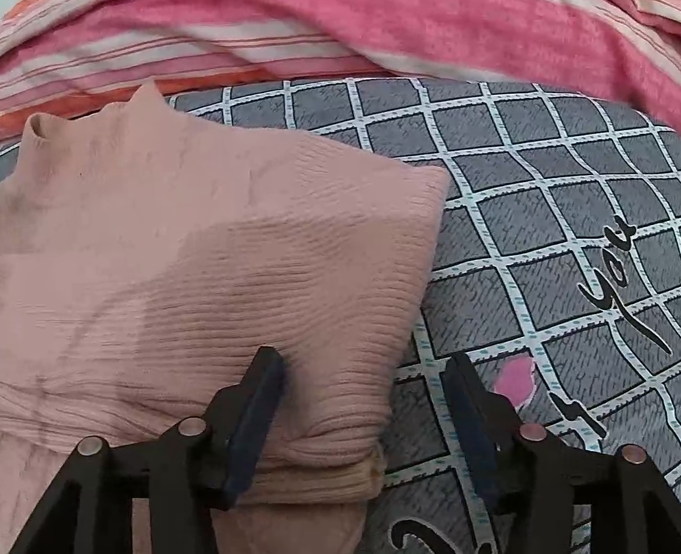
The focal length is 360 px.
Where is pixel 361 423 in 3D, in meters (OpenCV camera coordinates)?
(0.005, 0.039, 0.091)

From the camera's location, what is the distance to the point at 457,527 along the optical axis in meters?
0.079

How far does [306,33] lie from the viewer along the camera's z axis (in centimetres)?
22.1

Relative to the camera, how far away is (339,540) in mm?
79

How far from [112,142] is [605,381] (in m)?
0.304

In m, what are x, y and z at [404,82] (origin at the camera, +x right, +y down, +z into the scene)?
(0.041, -0.128, 0.213)

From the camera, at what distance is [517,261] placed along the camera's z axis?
0.147m

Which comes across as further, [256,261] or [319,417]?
[256,261]

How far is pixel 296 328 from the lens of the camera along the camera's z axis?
0.379ft

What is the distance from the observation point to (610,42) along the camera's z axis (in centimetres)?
18.0

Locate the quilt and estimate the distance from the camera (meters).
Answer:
[356,2], 0.202 meters

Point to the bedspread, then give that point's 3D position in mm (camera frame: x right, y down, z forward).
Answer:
(591, 195), at (138, -44, 162)

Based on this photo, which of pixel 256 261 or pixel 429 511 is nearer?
pixel 429 511

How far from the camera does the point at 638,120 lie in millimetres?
182

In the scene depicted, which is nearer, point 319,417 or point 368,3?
point 319,417

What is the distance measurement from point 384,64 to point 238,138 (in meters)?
0.118

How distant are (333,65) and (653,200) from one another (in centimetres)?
24.0

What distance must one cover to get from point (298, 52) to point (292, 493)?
0.270 meters

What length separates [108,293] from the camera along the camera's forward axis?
0.131 meters

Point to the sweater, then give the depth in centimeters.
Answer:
(192, 279), 13.1 centimeters
